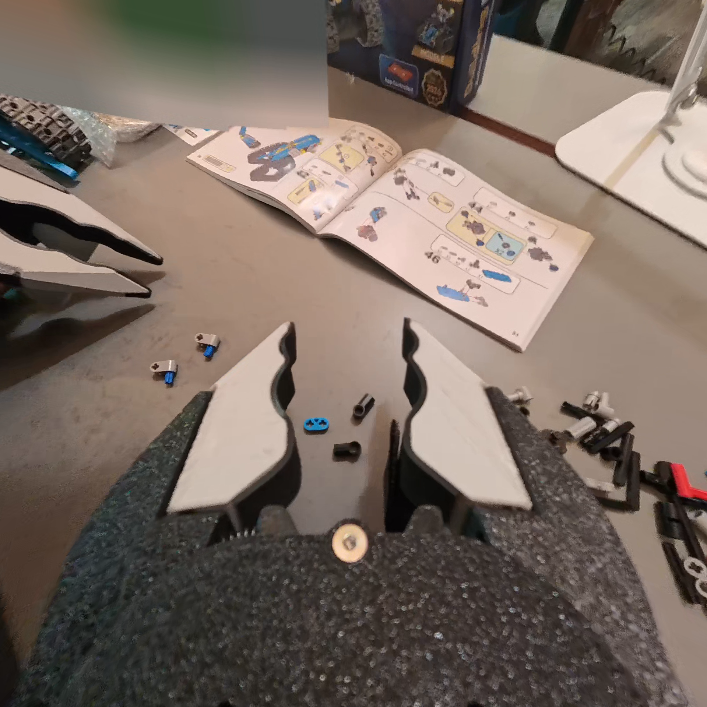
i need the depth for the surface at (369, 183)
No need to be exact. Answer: 27 centimeters.
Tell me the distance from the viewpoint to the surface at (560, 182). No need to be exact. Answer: 27 centimeters.
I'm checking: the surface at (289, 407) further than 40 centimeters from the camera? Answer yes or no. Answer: No.
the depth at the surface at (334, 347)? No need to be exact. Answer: 21 centimeters.
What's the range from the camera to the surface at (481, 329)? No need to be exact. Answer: 21 centimeters.
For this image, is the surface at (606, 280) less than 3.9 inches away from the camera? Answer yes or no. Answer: No.
